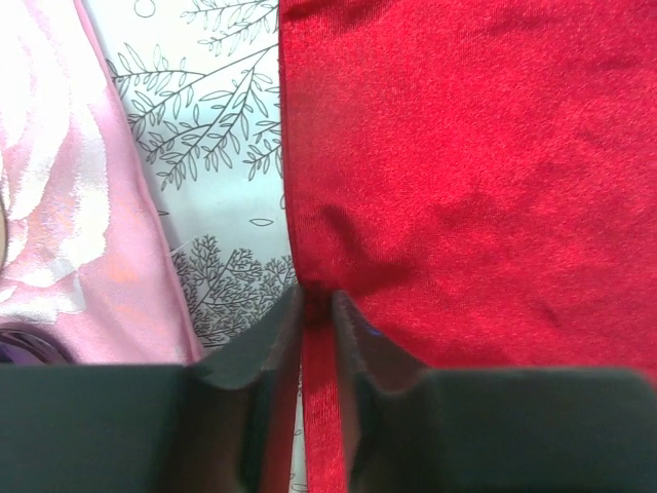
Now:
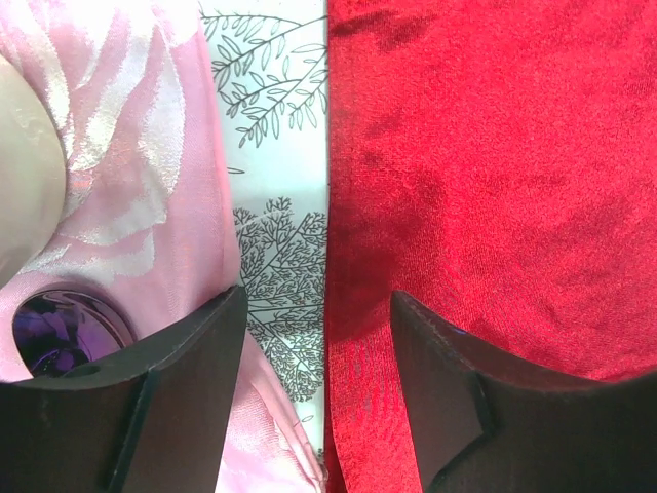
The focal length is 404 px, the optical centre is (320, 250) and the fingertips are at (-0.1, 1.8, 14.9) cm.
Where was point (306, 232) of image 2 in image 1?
[235, 268]
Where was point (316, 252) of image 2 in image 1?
[247, 287]
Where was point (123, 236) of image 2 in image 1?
[59, 278]
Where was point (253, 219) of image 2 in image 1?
[182, 257]
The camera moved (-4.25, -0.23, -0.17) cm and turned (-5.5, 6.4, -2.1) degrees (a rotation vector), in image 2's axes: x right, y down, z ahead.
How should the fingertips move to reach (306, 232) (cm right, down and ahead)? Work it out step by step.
In image 1: (235, 268)
Lens distortion: small
With the camera's turn undone = (235, 268) rotated by (5.5, -6.4, 2.1) degrees = (187, 225)
Shift in x = 187 - 306 = -119 px
Pixels from centre = 187 - 320 = -133 px
Depth = (focal length · move right - pixels from centre · move ahead) / shift = (404 · (-4.25) - (-133) · (-0.17)) / (-119) = (-1717 - 22.61) / (-119) = -1739.61 / (-119) = 14.6 cm
Right of the camera = (x - centre x) · depth / focal length = (306 - 320) · 14.6 / 404 = -0.5 cm
Down from the camera = (y - centre y) · depth / focal length = (232 - 250) · 14.6 / 404 = -0.7 cm
From the fingertips = (right, down, depth) - fingertips = (-0.5, -0.7, 14.6) - (-0.1, 1.8, 14.9) = (-0.4, -2.5, -0.3) cm
Between the fingers? no
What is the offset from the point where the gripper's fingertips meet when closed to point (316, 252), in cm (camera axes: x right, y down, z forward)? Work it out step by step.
In image 1: (247, 287)
Lens distortion: small
With the camera's turn undone = (247, 287) rotated by (5.5, -6.4, 2.1) degrees = (199, 245)
Shift in x = 199 - 316 = -117 px
Pixels from centre = 199 - 320 = -121 px
Depth = (focal length · move right - pixels from centre · move ahead) / shift = (404 · (-4.25) - (-121) · (-0.17)) / (-117) = (-1717 - 20.57) / (-117) = -1737.57 / (-117) = 14.9 cm
Right of the camera = (x - centre x) · depth / focal length = (316 - 320) · 14.9 / 404 = -0.1 cm
Down from the camera = (y - centre y) · depth / focal length = (252 - 250) · 14.9 / 404 = 0.1 cm
From the fingertips = (right, down, depth) - fingertips = (-0.1, 0.1, 14.9) - (-0.1, 1.8, 14.9) = (0.0, -1.7, 0.0) cm
Between the fingers? maybe
